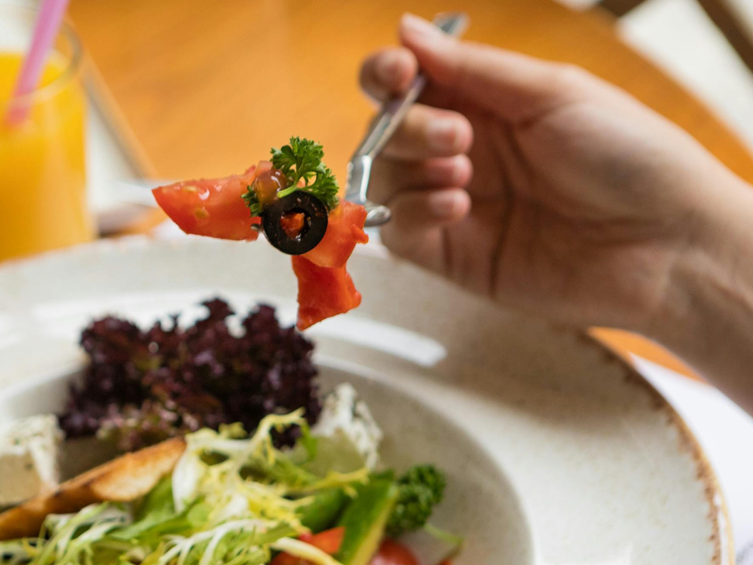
direct distance the silver fork at (386, 129)–the frisee lettuce at (181, 559)	15.7 cm
the silver fork depth value	58.8 cm
